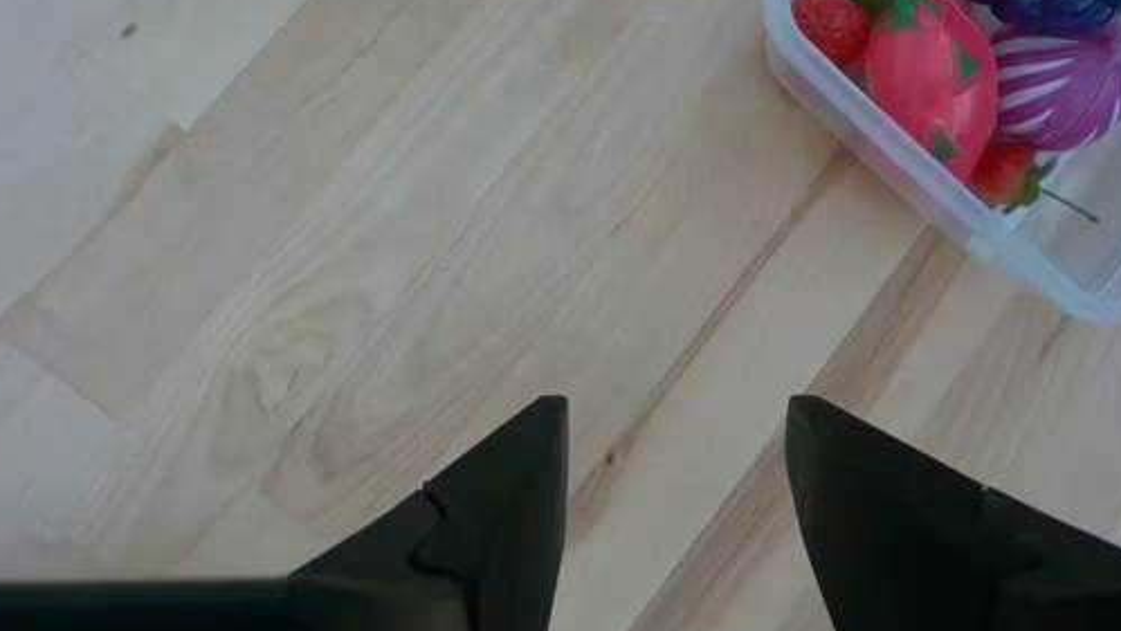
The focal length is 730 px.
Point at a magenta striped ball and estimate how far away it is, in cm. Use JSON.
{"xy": [1068, 75], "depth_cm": 24.7}
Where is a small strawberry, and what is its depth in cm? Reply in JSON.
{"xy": [1007, 176], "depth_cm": 27.0}
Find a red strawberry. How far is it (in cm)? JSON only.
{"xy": [832, 21], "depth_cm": 25.1}
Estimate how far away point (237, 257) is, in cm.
25.3
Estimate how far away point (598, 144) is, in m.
0.272
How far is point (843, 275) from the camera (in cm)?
28.2
